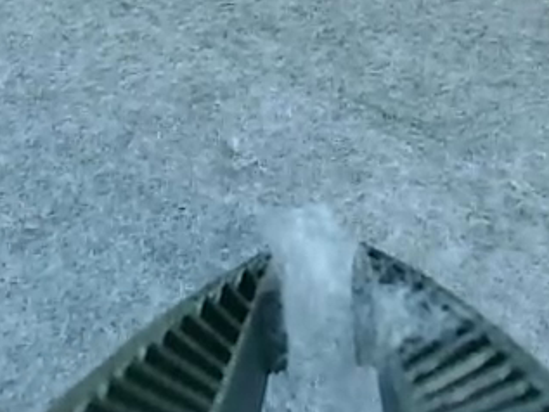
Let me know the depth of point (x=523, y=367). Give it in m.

0.099

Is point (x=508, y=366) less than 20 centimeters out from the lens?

yes

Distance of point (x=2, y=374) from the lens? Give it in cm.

22.2

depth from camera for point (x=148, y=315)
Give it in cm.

22.5

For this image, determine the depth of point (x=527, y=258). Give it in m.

0.220

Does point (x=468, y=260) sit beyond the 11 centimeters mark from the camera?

yes

